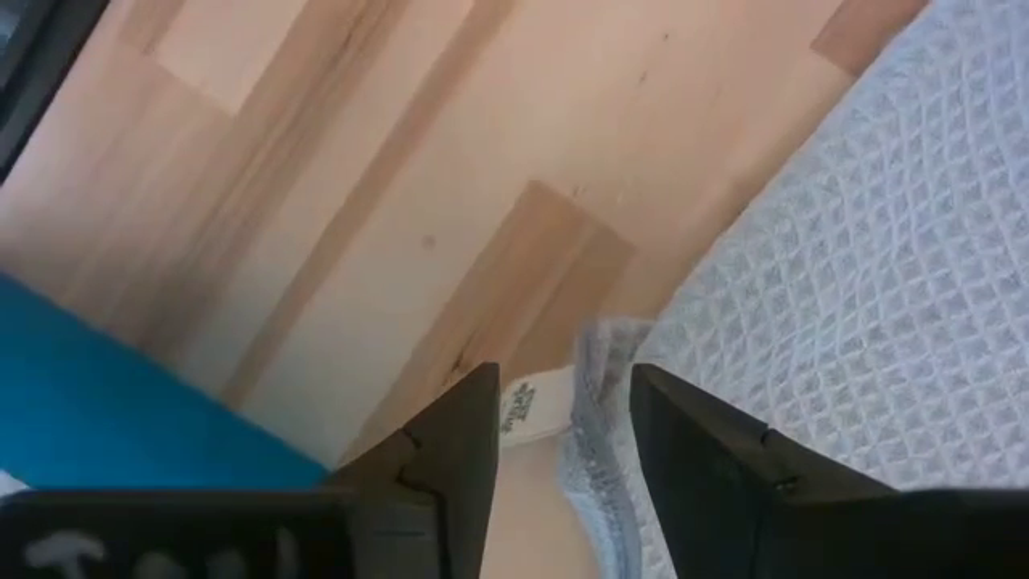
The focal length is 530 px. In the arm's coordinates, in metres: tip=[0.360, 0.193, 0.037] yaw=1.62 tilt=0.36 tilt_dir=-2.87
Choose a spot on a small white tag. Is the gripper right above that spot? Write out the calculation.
Small white tag: at (537, 399)
Spot straight below the gripper: (567, 354)
Gap right in the image ≈ -0.009 m
Gap up in the image ≈ -0.013 m
Image right, in the arm's axes = (cos(yaw), sin(yaw)) = (cos(1.62), sin(1.62)) = (-0.049, 0.999)
Image up, in the arm's axes = (-sin(yaw), cos(yaw)) = (-0.999, -0.049)
Move = gap right × image right + gap up × image up = -0.009 × (-0.049, 0.999) + (-0.013) × (-0.999, -0.049) = (0.013, -0.008) m
New position = tip + move = (0.360, 0.193) + (0.013, -0.008) = (0.373, 0.185) m
Distance to move = √(0.013² + (-0.008)²) = 0.015 m
Lined up (within 0.02 m)? 0.015 < 0.02, so yes
